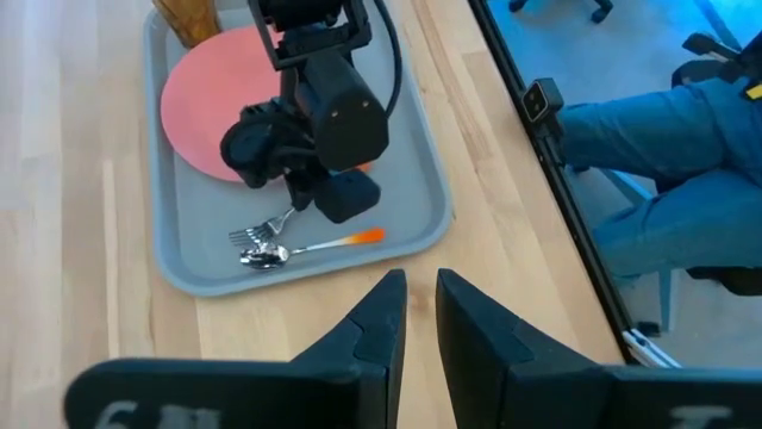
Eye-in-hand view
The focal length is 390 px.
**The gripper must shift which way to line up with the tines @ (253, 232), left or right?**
left

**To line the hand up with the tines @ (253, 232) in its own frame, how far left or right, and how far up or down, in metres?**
left by 0.172 and down by 0.122

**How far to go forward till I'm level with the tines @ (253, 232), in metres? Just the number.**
0.340

